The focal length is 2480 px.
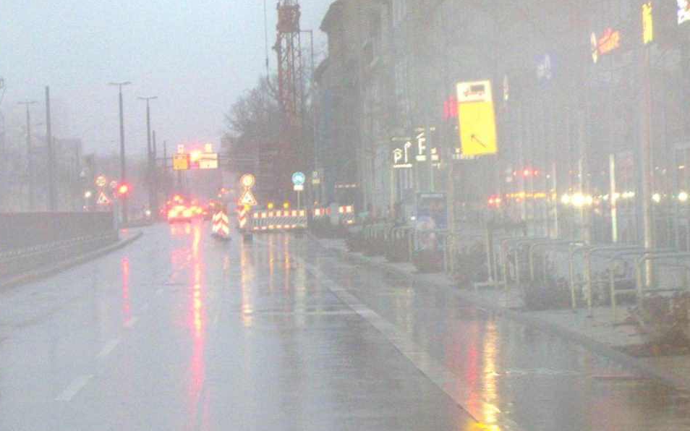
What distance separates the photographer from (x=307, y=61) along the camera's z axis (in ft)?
139

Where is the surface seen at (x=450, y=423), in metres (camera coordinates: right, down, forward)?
(1.83, 3.56, 42.64)

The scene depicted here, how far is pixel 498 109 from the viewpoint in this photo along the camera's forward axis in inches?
1673

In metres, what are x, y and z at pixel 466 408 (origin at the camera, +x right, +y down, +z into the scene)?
(2.09, 3.30, 42.53)

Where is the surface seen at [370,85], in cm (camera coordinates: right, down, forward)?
(43, -221, 4251)

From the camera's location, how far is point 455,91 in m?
42.5

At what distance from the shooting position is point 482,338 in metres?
42.5

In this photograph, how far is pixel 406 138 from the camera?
140 ft

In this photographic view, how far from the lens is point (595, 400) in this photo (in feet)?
139

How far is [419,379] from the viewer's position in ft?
140

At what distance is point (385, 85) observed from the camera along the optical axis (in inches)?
1673

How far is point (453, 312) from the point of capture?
42571 mm

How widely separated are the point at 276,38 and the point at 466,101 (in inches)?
135

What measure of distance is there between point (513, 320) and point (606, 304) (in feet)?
26.8
